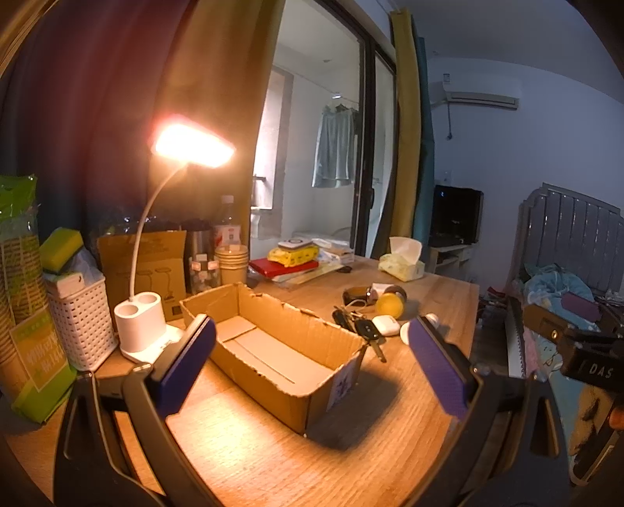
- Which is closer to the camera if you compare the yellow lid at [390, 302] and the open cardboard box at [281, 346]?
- That's the open cardboard box.
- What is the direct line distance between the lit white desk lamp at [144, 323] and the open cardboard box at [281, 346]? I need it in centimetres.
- Around 21.5 cm, point to point.
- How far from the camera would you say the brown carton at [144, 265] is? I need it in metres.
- Roughly 0.331 m from the viewpoint.
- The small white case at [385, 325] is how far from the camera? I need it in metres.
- Close to 0.400 m.
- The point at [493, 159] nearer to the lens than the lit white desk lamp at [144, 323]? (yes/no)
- no
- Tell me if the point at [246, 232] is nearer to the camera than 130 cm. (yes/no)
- yes
